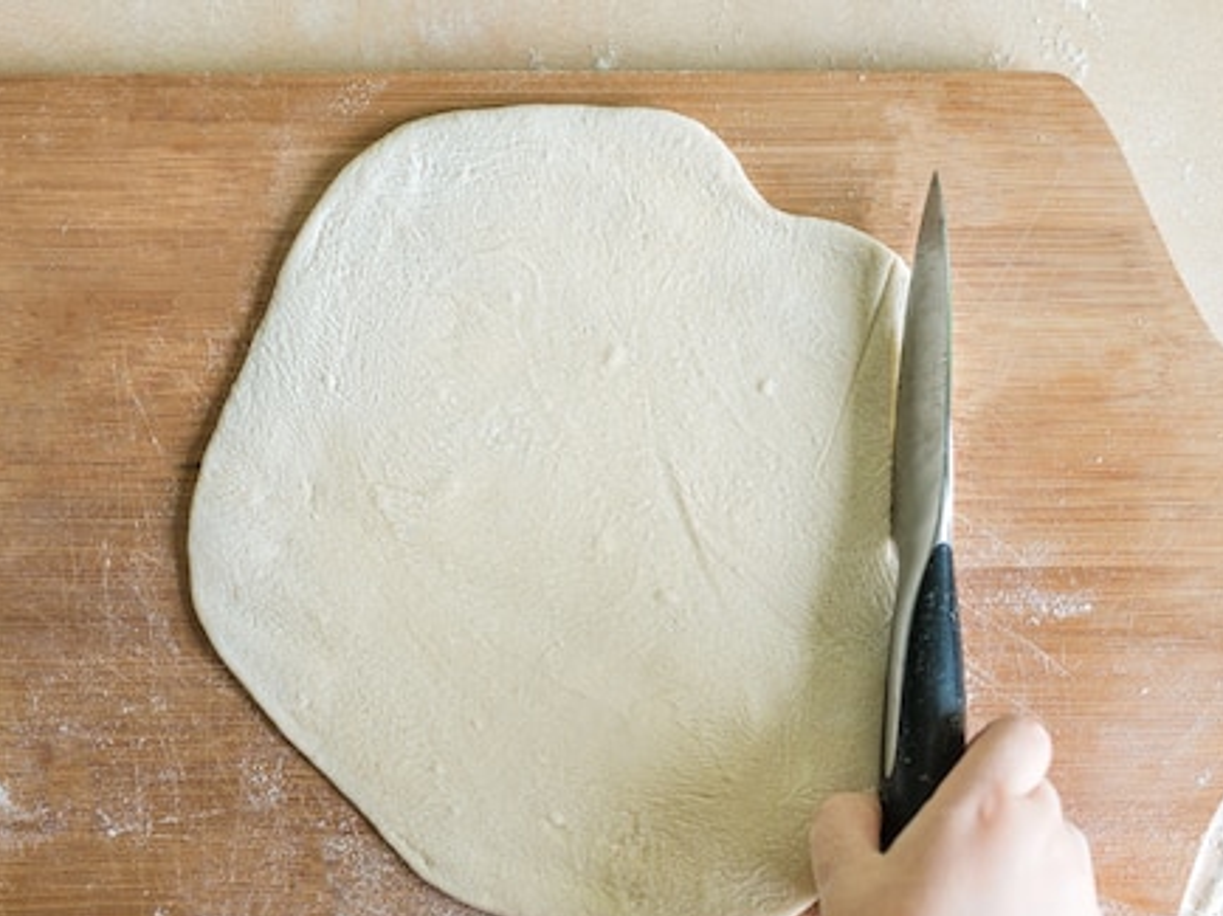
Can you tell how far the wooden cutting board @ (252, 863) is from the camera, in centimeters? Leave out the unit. 56
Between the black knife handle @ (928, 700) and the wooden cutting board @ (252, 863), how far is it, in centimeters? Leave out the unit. 19
